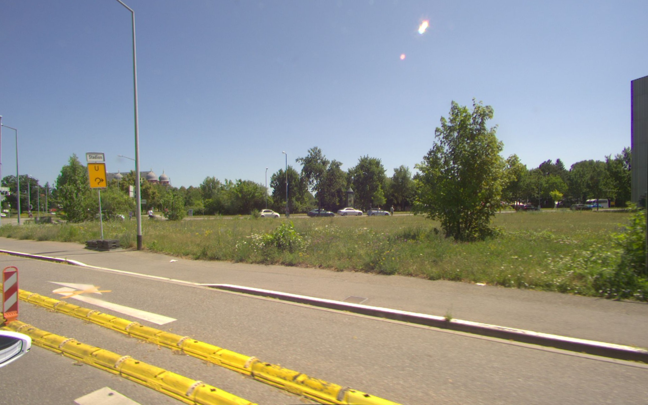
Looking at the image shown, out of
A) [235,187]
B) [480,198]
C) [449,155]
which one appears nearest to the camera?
[480,198]

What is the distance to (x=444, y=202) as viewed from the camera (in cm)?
1203

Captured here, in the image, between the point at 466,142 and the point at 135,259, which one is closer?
the point at 135,259

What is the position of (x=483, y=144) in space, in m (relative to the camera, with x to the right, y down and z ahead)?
(5.80, -2.23, 12.09)

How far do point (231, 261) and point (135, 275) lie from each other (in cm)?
250

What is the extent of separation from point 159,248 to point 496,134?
1358 cm

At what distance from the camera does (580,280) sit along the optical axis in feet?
18.5

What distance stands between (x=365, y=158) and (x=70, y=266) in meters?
73.3

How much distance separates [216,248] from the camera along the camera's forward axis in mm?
10140

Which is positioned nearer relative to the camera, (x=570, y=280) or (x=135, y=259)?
(x=570, y=280)

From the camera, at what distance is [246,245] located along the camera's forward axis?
32.9 ft

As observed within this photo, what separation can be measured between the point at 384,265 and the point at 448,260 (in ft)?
4.44

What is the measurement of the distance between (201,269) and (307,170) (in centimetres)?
4408

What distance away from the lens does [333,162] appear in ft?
170

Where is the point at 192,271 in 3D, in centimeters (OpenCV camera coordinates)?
(-328, 150, 824)

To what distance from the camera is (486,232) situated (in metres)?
12.9

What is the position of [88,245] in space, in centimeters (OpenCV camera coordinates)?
(-916, 139, 1288)

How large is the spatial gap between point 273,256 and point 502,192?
10191mm

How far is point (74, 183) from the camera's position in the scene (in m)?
30.4

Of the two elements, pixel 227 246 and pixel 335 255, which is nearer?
pixel 335 255

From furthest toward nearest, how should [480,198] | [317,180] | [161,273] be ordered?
1. [317,180]
2. [480,198]
3. [161,273]

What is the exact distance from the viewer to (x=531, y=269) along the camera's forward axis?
6.03 meters

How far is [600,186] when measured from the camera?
6815 cm
